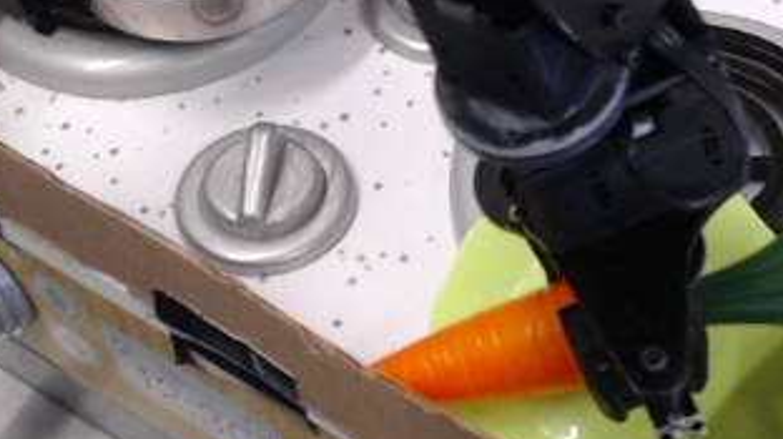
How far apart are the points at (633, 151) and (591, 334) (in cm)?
4.8
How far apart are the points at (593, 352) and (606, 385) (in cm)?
1.2
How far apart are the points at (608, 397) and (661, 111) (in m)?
0.077
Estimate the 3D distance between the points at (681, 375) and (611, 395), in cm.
3.9
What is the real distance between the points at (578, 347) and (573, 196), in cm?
3.9
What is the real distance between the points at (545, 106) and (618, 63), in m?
0.016
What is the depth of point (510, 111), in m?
0.293
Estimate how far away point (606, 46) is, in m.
0.273
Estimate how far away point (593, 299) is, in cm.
31.7
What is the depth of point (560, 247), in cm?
32.1
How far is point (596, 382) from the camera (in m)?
0.331
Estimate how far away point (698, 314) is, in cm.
32.5
